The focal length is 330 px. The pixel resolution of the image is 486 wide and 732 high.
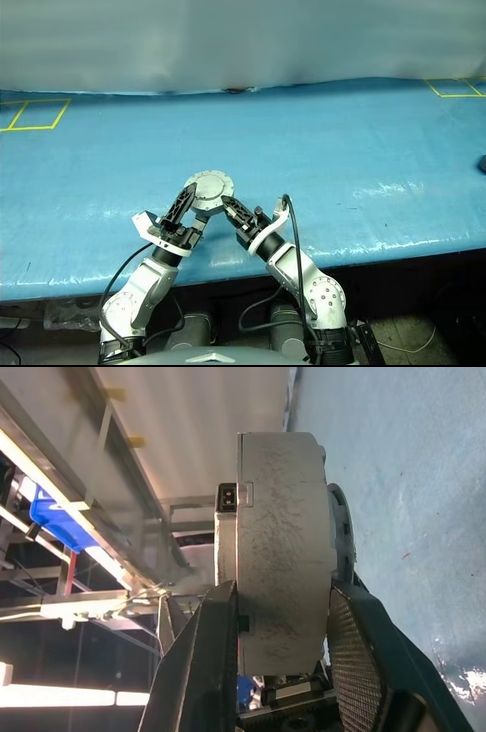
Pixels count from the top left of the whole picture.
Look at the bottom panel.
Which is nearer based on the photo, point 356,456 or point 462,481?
point 462,481

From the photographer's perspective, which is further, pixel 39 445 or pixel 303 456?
pixel 39 445

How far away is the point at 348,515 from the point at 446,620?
5.77 inches

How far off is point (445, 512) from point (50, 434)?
52.2cm

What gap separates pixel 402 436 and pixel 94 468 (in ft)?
1.792

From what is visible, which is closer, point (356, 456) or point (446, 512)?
point (446, 512)

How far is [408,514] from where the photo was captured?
252 millimetres

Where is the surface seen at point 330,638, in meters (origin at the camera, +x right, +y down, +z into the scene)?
(0.024, 0.025, 0.090)

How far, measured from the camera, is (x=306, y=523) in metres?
0.091

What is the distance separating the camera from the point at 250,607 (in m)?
0.091

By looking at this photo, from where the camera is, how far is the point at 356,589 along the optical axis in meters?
0.083

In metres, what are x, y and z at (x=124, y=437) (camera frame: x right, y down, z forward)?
(-0.284, -0.268, 0.785)

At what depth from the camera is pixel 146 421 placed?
2.541 feet

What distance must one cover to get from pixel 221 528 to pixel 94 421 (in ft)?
2.224

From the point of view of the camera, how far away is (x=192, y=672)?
0.206 feet

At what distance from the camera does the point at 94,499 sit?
606mm

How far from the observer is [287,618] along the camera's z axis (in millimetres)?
93

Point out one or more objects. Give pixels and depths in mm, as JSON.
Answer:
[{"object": "housing", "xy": [280, 553], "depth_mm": 89}]
